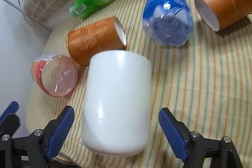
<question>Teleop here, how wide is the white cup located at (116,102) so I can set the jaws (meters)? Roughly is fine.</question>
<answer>0.07m</answer>
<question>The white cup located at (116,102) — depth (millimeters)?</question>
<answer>104mm</answer>
